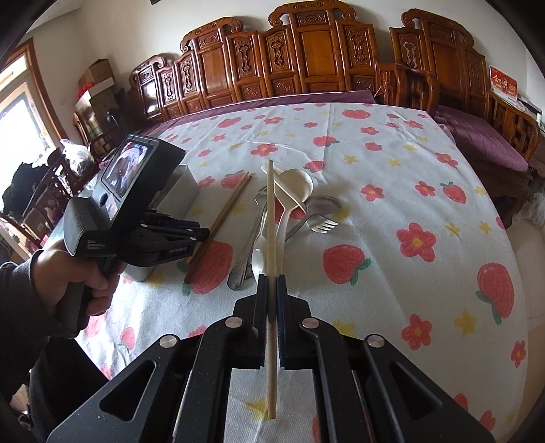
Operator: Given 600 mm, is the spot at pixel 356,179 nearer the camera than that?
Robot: yes
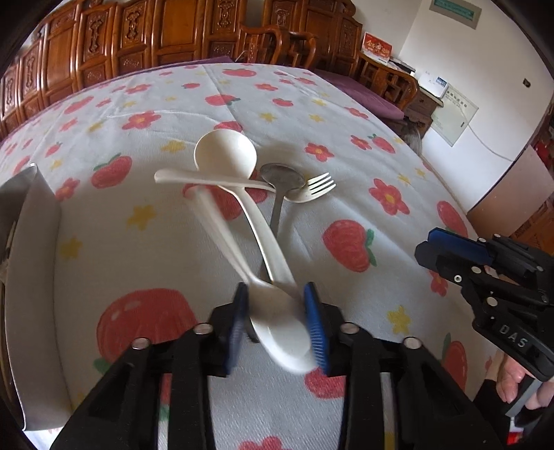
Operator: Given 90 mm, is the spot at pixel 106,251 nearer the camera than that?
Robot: no
